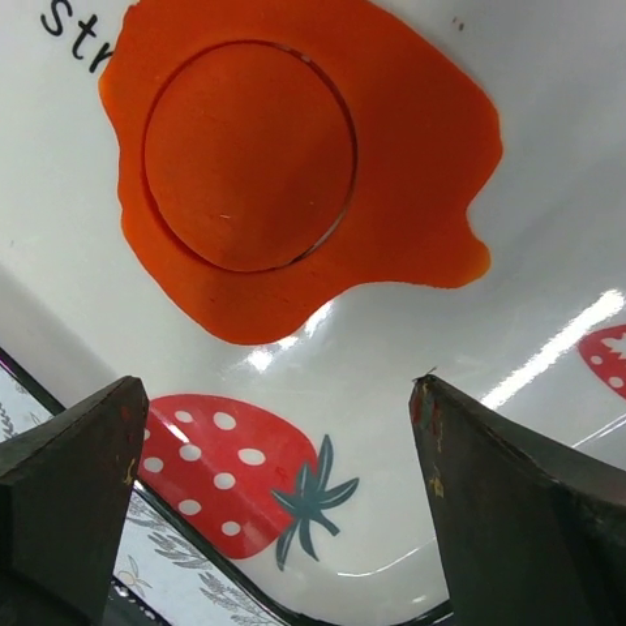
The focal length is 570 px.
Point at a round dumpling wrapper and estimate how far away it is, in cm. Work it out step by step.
Location: (251, 154)
Opposite edges: (172, 79), (325, 232)
Size in the image = sqrt((325 - 172)**2 + (232 - 79)**2) = 216 px
Real size ~ 6.3 cm
Distance from the camera = focal length * real size / size in the image = 570 * 6.3 / 216 = 16.6 cm
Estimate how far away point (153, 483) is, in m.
0.208
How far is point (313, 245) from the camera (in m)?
0.172
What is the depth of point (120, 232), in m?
0.187
